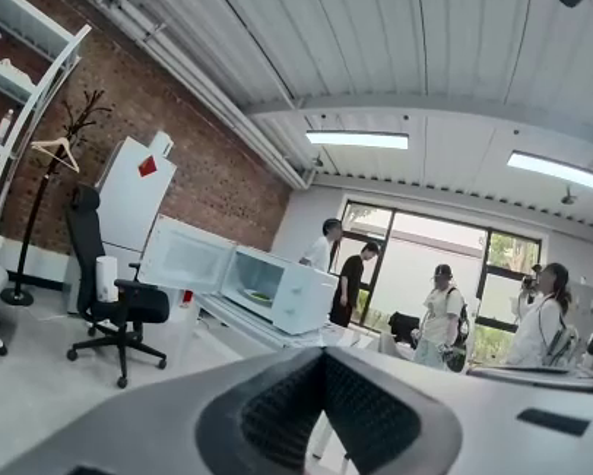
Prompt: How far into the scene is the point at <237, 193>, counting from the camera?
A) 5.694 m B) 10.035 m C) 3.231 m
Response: C

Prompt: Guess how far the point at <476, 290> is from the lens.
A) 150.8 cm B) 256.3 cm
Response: B

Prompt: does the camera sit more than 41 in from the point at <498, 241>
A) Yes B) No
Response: A

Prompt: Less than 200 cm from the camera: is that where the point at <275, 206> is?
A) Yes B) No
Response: B

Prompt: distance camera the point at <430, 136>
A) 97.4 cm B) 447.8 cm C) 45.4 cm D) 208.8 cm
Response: D

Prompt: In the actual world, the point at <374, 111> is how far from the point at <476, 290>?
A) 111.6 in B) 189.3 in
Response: A

